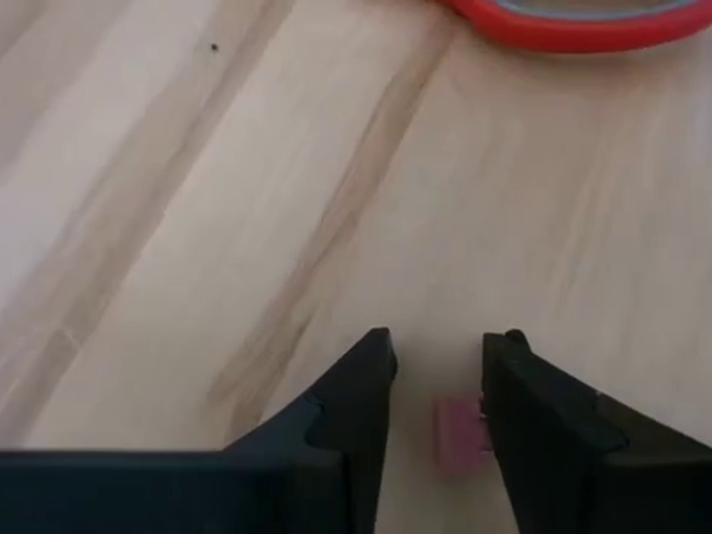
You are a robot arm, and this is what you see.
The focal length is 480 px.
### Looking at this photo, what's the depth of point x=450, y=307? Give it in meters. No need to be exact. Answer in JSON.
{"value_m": 0.08}

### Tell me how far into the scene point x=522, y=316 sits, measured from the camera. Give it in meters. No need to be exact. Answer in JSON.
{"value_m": 0.08}

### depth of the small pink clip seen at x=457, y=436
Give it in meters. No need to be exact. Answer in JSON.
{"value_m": 0.08}

